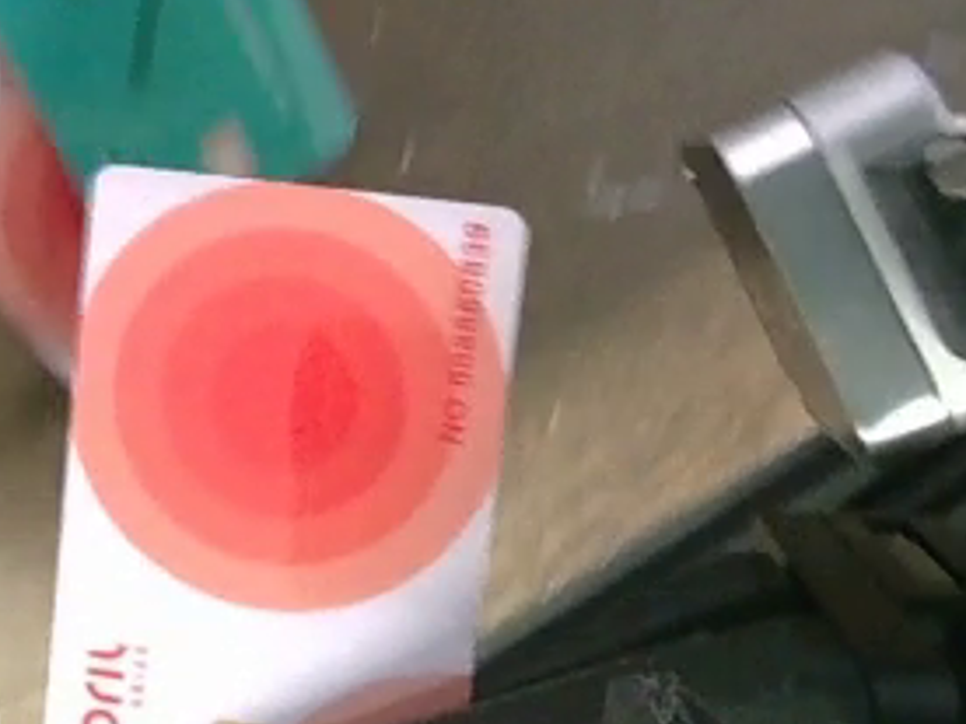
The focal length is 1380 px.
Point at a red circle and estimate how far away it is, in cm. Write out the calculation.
Pixel: (288, 435)
Opposite edges: (81, 381), (503, 415)
Size in pixels = √((503 − 81)² + (415 − 381)²) = 423 px
True size ≈ 5.1 cm
Distance from the camera = focal length × true size ÷ size in pixels = 1380 × 5.1 ÷ 423 = 16.6 cm
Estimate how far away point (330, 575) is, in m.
0.170
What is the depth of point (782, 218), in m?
0.142
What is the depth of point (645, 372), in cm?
30.7
